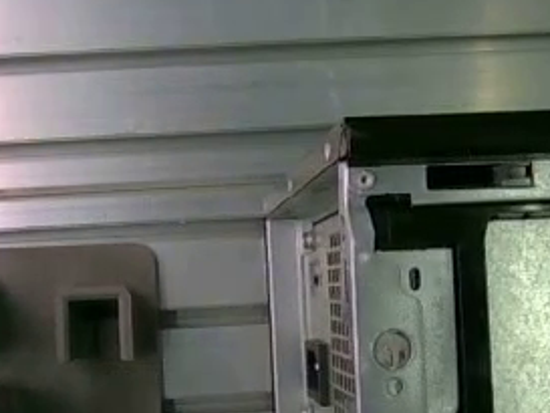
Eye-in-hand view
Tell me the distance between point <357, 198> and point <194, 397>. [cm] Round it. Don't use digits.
eighteen centimetres
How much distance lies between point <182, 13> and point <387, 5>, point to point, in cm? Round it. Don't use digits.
ten centimetres
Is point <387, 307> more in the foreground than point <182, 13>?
yep
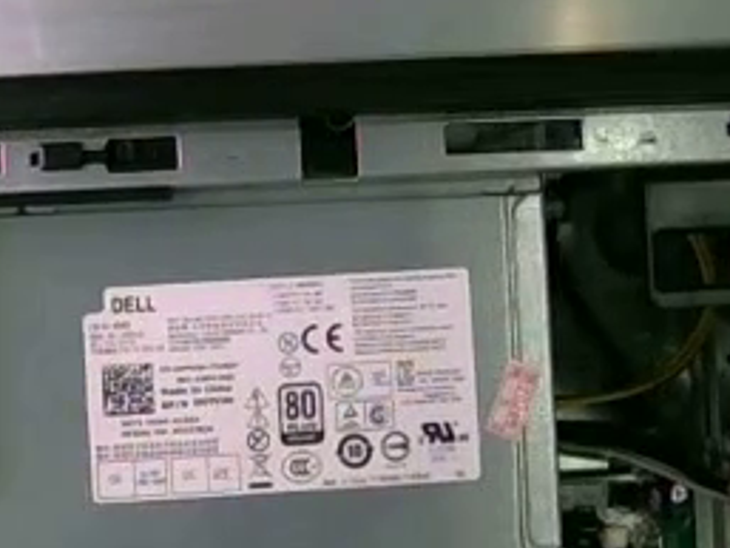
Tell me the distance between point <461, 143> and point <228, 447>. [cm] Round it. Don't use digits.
seven centimetres
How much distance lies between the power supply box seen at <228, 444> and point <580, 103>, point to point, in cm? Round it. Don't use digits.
nine centimetres
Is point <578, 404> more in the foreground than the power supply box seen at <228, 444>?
nope
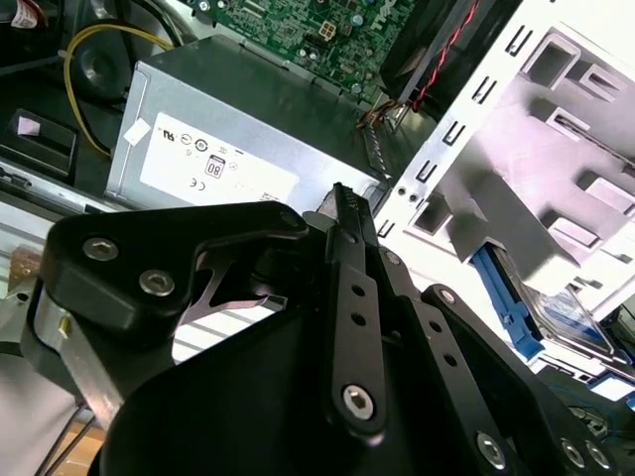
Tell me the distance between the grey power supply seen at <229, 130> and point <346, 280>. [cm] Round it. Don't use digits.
thirteen centimetres
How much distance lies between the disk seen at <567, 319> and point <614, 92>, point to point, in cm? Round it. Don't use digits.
nineteen centimetres
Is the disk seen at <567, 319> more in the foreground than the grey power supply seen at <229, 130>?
nope
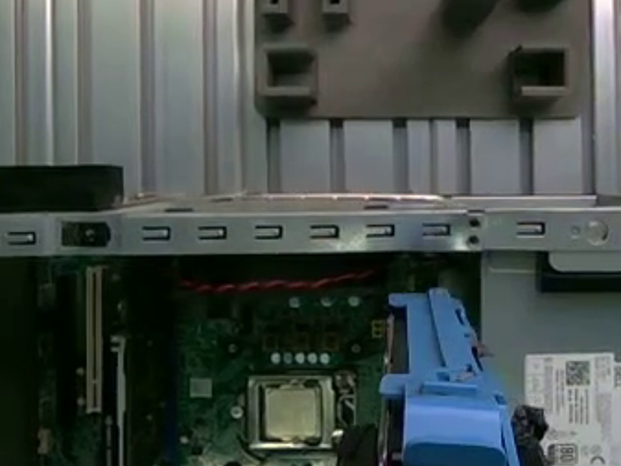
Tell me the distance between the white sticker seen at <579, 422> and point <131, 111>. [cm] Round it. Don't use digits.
thirty-two centimetres
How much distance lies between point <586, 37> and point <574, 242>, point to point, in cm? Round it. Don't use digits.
twenty centimetres
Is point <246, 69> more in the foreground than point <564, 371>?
nope
